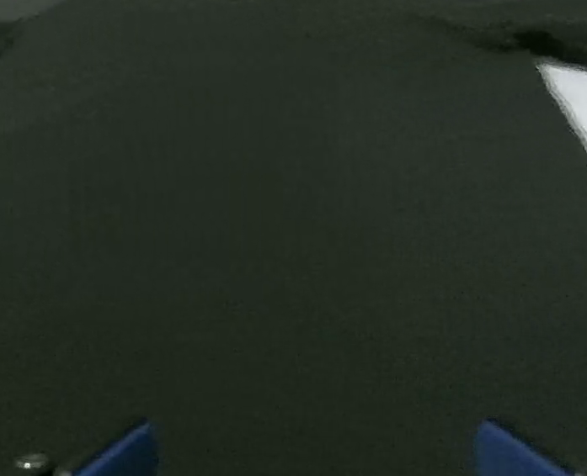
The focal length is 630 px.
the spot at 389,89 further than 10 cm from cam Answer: Yes.
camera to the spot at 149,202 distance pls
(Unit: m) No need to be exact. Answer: 0.28 m.
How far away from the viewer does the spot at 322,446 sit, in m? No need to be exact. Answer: 0.18 m.
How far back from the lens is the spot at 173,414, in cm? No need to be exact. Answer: 19 cm.
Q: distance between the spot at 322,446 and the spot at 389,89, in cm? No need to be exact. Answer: 24 cm.
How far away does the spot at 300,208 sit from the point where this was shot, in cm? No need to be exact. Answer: 27 cm.
